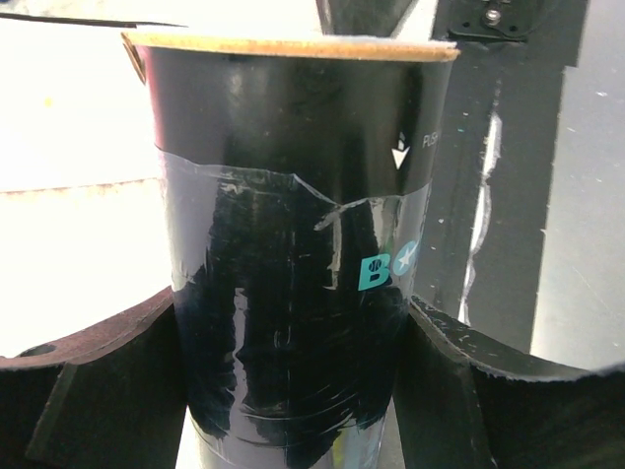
What's the as-the-crow-flies distance from the surface at (303, 256) to the surface at (57, 266)? I need it in m. A rough figure will do. Answer in JSON.
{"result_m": 0.40}
The surface at (257, 359) — depth? I need it in m. A rough figure will do. Answer in JSON.
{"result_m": 0.09}
Checking: how far is the surface at (57, 266) from my camera right now? I need it in m. A rough figure will do. Answer in JSON.
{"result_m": 0.38}
Quick one: the surface at (515, 176) nearer the lens than the surface at (245, 377)? Answer in JSON.
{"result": false}
Now determine: the surface at (470, 12) or the surface at (303, 256), which is farther from the camera? Answer in JSON.
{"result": "surface at (470, 12)"}
From this vantage point, how far off is the surface at (215, 321)? I need it in m. A rough figure will do. Answer in JSON.
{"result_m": 0.09}
